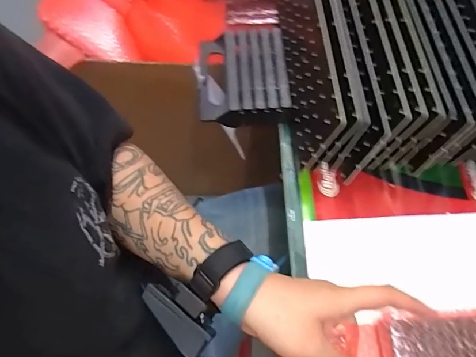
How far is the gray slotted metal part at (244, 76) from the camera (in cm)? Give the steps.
Opposite edges: (239, 29), (239, 126)
Real size ≈ 12.6 cm
Apparent size = 126 - 29 = 97 px
Focal length ≈ 370 px
Distance = focal length · real size / apparent size = 370 · 12.6 / 97 = 48.1 cm
